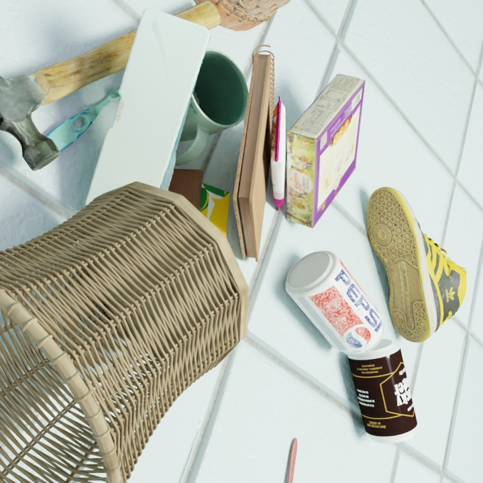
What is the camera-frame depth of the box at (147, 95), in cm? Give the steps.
Edges: (147, 9), (90, 202)
True span across the view ≈ 19.3 cm
Apparent span = √((147 − 90)² + (202 − 9)²) = 201 px
Focal length ≈ 620 px
Depth = focal length × true span ÷ apparent span = 620 × 19.3 ÷ 201 = 59.5 cm
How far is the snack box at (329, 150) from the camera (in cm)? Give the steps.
Edges: (330, 82), (313, 226)
True span across the view ≈ 18.9 cm
Apparent span = √((330 − 313)² + (226 − 82)²) = 145 px
Depth = focal length × true span ÷ apparent span = 620 × 18.9 ÷ 145 = 80.8 cm
